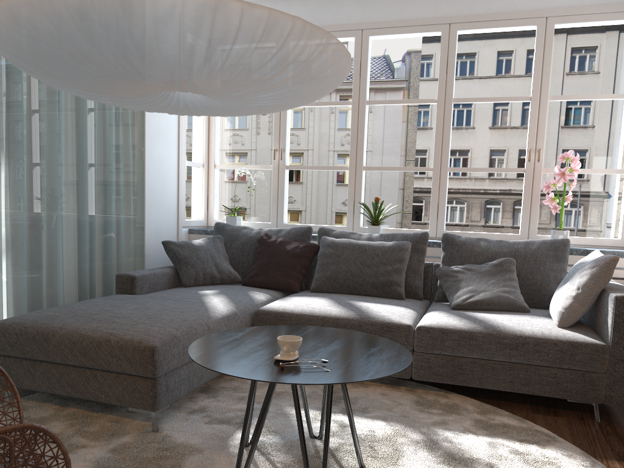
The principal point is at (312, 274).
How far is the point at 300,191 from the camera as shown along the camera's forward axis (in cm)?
6323

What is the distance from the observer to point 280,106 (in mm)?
2454

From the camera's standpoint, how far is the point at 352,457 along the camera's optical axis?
7.16 feet

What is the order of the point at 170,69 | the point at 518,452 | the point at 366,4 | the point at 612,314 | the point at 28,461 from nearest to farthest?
the point at 28,461 < the point at 170,69 < the point at 518,452 < the point at 612,314 < the point at 366,4

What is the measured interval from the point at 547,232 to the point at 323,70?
55683 mm

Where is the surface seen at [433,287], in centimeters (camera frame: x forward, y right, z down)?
(383, 86, 9)

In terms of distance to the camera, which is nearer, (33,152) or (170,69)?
(170,69)

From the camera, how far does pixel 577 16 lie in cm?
387

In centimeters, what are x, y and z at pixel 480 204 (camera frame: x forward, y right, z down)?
(5594, 1749, -728)

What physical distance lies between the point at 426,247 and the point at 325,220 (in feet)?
193

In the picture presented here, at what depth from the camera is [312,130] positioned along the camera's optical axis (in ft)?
203

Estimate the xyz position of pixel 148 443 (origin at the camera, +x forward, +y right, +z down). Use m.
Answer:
(2.25, -0.68, 0.70)

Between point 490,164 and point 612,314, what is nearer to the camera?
point 612,314

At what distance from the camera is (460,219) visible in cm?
5699

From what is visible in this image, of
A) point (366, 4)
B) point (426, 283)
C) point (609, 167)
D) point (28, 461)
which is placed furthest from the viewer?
point (609, 167)

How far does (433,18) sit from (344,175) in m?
57.8

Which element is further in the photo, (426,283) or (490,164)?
(490,164)

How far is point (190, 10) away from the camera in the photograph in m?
1.64

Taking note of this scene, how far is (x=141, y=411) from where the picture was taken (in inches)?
94.3

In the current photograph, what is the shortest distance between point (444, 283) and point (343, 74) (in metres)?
1.70

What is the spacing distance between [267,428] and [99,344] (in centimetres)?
84

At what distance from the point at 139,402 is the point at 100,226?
5.44 ft

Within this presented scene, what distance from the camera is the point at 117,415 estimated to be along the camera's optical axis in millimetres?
2541
